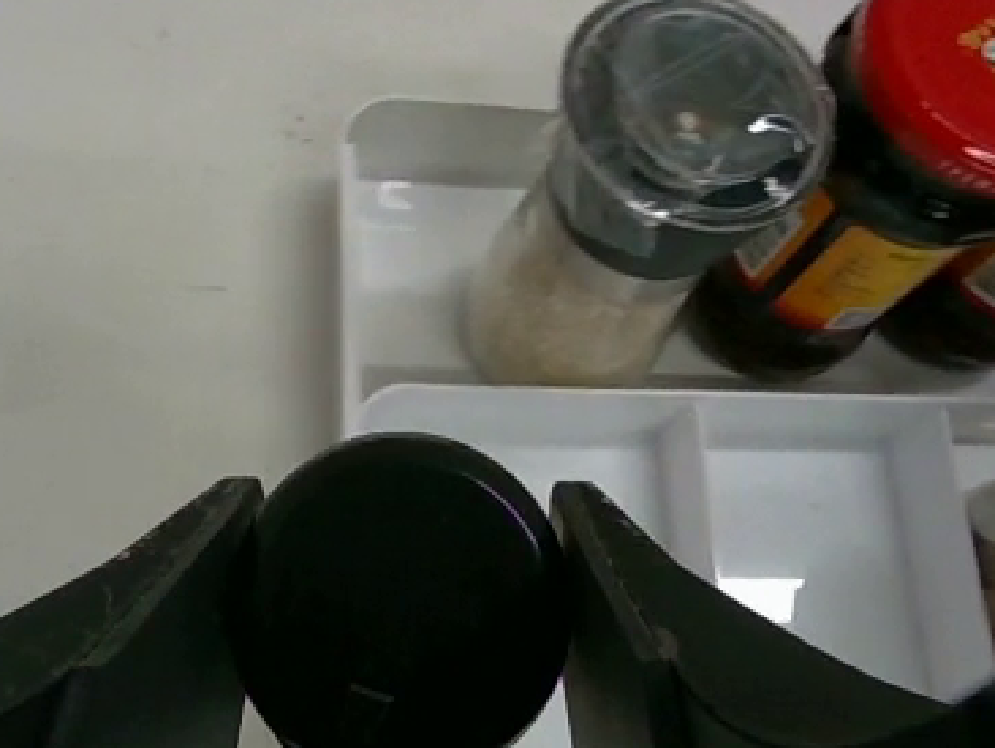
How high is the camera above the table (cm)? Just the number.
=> 31.5
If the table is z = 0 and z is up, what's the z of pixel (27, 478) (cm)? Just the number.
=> 0.0
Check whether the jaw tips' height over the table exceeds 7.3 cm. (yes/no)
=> yes
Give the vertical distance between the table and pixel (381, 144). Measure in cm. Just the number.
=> 2.3
